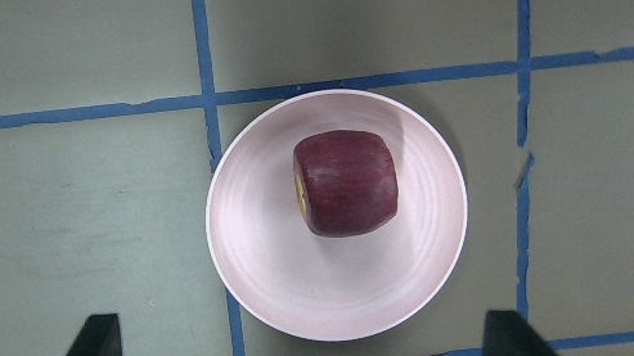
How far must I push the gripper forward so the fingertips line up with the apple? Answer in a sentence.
That'd be 24.6 cm.
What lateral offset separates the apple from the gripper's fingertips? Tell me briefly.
Looks like 4.0 cm to the right.
